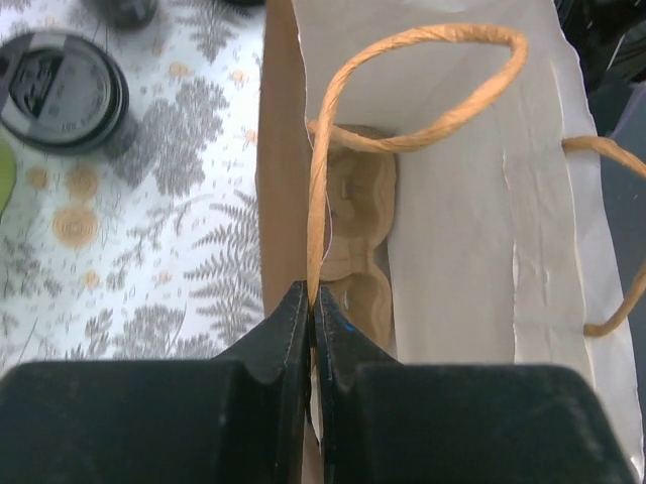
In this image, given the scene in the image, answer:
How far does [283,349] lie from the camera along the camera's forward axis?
0.278 ft

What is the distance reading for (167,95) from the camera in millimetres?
384

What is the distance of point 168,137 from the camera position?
38.4cm

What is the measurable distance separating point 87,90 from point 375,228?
244 mm

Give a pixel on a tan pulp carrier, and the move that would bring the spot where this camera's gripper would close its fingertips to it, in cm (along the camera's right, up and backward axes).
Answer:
[352,243], offset (3.4, 2.0, -19.5)

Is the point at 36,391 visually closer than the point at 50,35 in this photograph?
Yes

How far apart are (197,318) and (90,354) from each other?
0.10 metres

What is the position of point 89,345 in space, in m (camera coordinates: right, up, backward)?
(-0.214, -0.095, -0.372)

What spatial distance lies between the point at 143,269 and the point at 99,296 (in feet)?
0.16

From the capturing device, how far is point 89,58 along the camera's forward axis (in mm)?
279

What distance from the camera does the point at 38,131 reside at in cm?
27.2

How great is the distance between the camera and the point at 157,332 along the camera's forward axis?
38.3 cm

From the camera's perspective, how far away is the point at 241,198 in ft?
1.30

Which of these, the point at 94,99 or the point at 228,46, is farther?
the point at 228,46

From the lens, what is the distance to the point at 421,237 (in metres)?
0.32

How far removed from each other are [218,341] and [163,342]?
5.3 cm

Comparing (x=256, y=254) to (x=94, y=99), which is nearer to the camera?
(x=94, y=99)

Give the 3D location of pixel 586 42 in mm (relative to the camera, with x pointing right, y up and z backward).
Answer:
(320, 239, -461)

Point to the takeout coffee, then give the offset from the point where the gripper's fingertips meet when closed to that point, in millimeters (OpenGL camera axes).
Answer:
(63, 78), offset (-177, 136, -127)
